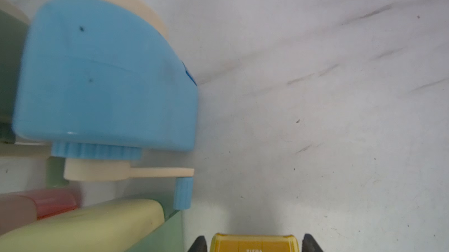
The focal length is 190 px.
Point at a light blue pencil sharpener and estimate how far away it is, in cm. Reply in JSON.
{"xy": [106, 94], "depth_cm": 7.2}
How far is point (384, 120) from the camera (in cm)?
14.5
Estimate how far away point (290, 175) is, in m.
0.143
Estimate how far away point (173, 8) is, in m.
0.155
